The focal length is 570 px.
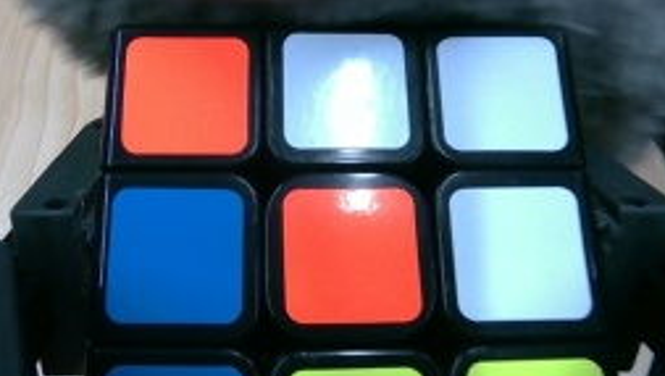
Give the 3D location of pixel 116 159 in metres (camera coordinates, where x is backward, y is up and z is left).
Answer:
(-0.075, 0.004, 0.029)

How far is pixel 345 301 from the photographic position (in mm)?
73

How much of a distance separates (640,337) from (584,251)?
16 millimetres

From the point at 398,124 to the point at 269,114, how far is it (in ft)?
0.06

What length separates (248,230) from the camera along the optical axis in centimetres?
7.4

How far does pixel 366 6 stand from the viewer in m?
0.08

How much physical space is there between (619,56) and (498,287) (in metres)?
0.06

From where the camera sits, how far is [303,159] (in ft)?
0.26

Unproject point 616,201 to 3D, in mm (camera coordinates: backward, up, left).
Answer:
(-82, -2, -39)

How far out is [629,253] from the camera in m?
0.08

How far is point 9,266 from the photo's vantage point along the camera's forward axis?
0.07m

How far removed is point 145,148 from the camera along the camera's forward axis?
2.97 inches

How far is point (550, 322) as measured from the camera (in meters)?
0.07

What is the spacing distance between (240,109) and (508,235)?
0.04 meters

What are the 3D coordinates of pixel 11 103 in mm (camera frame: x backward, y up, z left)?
(-245, 38, 146)

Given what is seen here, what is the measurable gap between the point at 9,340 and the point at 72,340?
0.81 inches

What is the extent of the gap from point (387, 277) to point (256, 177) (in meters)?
0.02

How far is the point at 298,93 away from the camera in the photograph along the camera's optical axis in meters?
0.08
